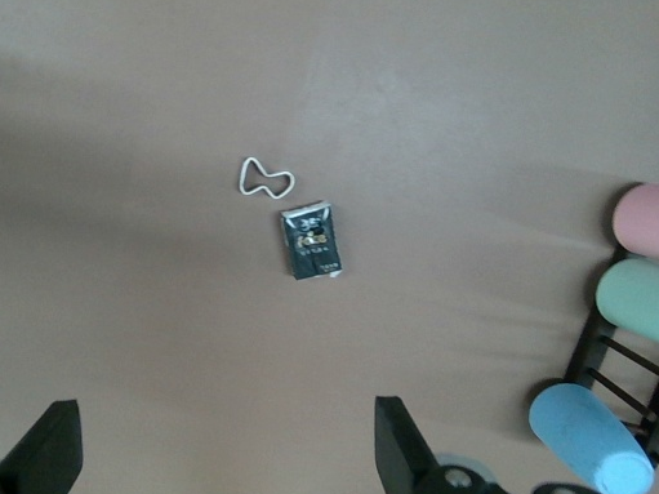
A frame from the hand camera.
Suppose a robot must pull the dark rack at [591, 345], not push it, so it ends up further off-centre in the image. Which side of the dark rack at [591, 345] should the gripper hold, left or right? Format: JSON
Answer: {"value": "right"}
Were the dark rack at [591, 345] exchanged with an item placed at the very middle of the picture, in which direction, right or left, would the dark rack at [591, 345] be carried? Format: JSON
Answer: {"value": "left"}
